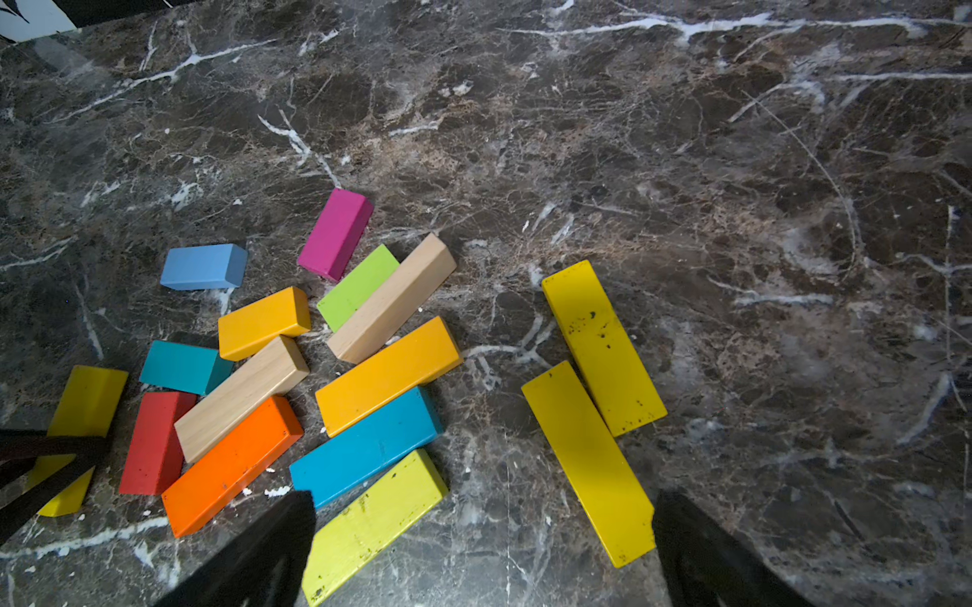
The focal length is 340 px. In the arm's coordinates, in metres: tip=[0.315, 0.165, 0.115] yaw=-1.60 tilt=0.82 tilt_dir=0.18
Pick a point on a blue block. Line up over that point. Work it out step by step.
Blue block: pixel (403, 426)
Where the gripper would land: (522, 473)
Error right in the image: about -0.068 m
Error up in the image: about 0.022 m
Image right, in the arm's axes = (cos(yaw), sin(yaw)) = (cos(-1.60), sin(-1.60)) = (-0.029, -1.000)
Image up, in the arm's axes = (-sin(yaw), cos(yaw)) = (1.000, -0.029)
Move = error right * image right + error up * image up = -0.068 * (-0.029, -1.000) + 0.022 * (1.000, -0.029) = (0.024, 0.067) m
Target = tip + move = (0.315, 0.165) + (0.024, 0.067) = (0.339, 0.232) m
Length of the move = sqrt(0.024^2 + 0.067^2) = 0.071 m
Lined up before moving (within 0.02 m)? 0.071 >= 0.02, so no
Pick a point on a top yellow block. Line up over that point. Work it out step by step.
Top yellow block: pixel (629, 403)
Where the gripper would land: (522, 473)
Error right in the image: about 0.058 m
Error up in the image: about 0.034 m
Image right, in the arm's axes = (cos(yaw), sin(yaw)) = (cos(-1.60), sin(-1.60)) = (-0.029, -1.000)
Image up, in the arm's axes = (-sin(yaw), cos(yaw)) = (1.000, -0.029)
Move = error right * image right + error up * image up = 0.058 * (-0.029, -1.000) + 0.034 * (1.000, -0.029) = (0.032, -0.059) m
Target = tip + move = (0.315, 0.165) + (0.032, -0.059) = (0.347, 0.106) m
Length of the move = sqrt(0.032^2 + (-0.059)^2) = 0.067 m
Lined up before moving (within 0.02 m)? 0.067 >= 0.02, so no
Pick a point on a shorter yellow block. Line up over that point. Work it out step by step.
Shorter yellow block: pixel (410, 489)
Where the gripper would land: (522, 473)
Error right in the image: about -0.061 m
Error up in the image: about -0.009 m
Image right, in the arm's axes = (cos(yaw), sin(yaw)) = (cos(-1.60), sin(-1.60)) = (-0.029, -1.000)
Image up, in the arm's axes = (-sin(yaw), cos(yaw)) = (1.000, -0.029)
Move = error right * image right + error up * image up = -0.061 * (-0.029, -1.000) + (-0.009) * (1.000, -0.029) = (-0.007, 0.061) m
Target = tip + move = (0.315, 0.165) + (-0.007, 0.061) = (0.308, 0.226) m
Length of the move = sqrt((-0.007)^2 + 0.061^2) = 0.061 m
Lined up before moving (within 0.02 m)? 0.061 >= 0.02, so no
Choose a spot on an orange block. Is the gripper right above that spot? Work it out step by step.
Orange block: pixel (265, 435)
Where the gripper would land: (522, 473)
Error right in the image: about -0.160 m
Error up in the image: about 0.017 m
Image right, in the arm's axes = (cos(yaw), sin(yaw)) = (cos(-1.60), sin(-1.60)) = (-0.029, -1.000)
Image up, in the arm's axes = (-sin(yaw), cos(yaw)) = (1.000, -0.029)
Move = error right * image right + error up * image up = -0.160 * (-0.029, -1.000) + 0.017 * (1.000, -0.029) = (0.022, 0.160) m
Target = tip + move = (0.315, 0.165) + (0.022, 0.160) = (0.337, 0.325) m
Length of the move = sqrt(0.022^2 + 0.160^2) = 0.162 m
Lined up (within 0.02 m)? 0.162 >= 0.02, so no
